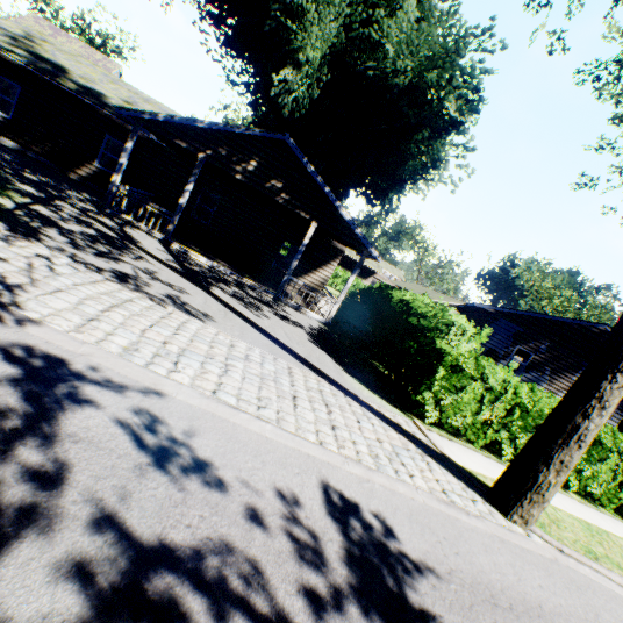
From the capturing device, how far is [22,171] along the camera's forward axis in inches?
549

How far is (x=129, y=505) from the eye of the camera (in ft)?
9.77

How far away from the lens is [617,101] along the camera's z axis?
967 cm

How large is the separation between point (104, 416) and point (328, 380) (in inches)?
230

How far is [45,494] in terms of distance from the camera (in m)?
2.71

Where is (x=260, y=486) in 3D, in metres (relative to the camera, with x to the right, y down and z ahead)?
(-0.56, 1.95, 4.01)

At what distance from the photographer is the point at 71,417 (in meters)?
3.56

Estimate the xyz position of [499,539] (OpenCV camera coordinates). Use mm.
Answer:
(2966, 3618, 5665)

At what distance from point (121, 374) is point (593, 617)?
284 inches

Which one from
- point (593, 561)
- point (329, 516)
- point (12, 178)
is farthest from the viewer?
point (12, 178)

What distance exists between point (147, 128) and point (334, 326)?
11.3 metres

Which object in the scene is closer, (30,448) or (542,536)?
(30,448)

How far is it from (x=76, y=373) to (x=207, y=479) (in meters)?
2.00

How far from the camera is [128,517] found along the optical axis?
286cm

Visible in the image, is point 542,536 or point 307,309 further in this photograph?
point 307,309

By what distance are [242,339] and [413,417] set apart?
4.98 m

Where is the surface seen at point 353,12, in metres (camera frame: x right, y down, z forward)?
(2.41, -16.86, 22.12)

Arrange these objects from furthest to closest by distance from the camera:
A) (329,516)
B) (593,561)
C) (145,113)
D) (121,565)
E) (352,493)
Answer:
1. (145,113)
2. (593,561)
3. (352,493)
4. (329,516)
5. (121,565)

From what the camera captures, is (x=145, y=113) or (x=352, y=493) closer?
(x=352, y=493)

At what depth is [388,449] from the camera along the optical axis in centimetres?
678

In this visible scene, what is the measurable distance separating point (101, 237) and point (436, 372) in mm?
10009

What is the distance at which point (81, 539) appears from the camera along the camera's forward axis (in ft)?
8.28

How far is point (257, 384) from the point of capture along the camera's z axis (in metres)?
6.43
